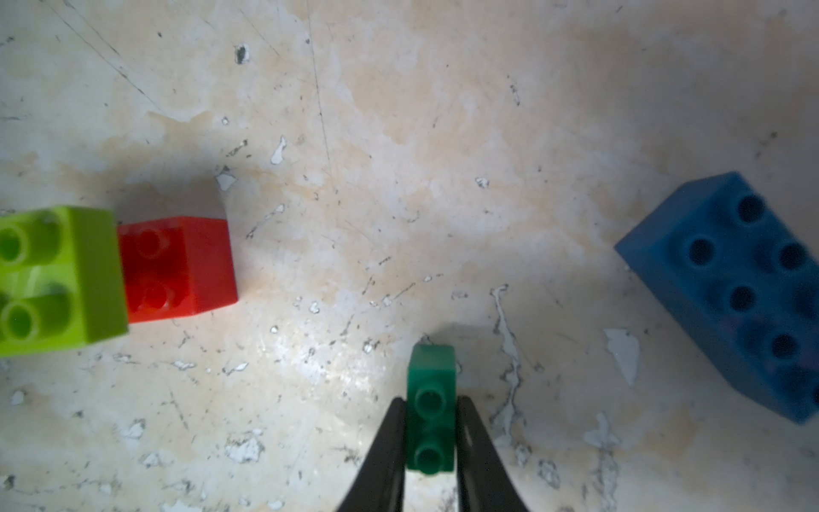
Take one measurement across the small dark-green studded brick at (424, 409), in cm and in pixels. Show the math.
Actual size ≈ 1.4 cm
Edges: (407, 409), (455, 410)
Apparent size = √((455 - 407)² + (410 - 409)²) = 48 px
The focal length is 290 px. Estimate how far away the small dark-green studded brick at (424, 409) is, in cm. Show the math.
Distance = focal length × actual size / apparent size = 290 × 1.4 / 48 = 8.5 cm
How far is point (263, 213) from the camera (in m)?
0.11
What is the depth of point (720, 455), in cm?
10.0
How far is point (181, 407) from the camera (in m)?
0.12
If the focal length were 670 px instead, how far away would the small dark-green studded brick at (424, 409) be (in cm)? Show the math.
Distance = focal length × actual size / apparent size = 670 × 1.4 / 48 = 19.5 cm
